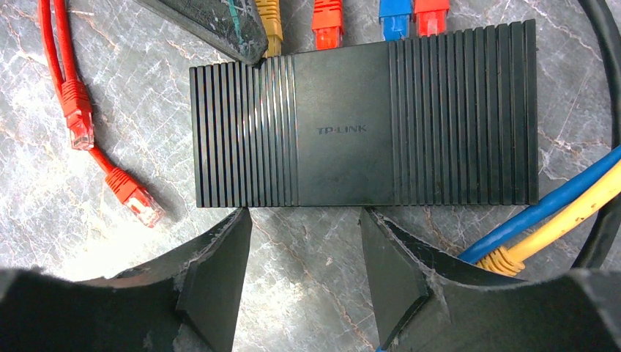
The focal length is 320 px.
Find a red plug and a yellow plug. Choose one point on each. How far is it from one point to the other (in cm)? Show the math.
Red plug: pixel (432, 27), depth ≈ 12.5 cm
Yellow plug: pixel (268, 20), depth ≈ 14.3 cm
Offset across the image ≈ 6.9 cm
Depth offset = 14.3 - 12.5 = 1.8 cm
Total distance = √(offset across the image² + depth offset²) = √(6.9² + 1.8²) = 7.1 cm
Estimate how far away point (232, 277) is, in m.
0.111
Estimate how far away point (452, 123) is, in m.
0.120
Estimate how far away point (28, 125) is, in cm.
21.3
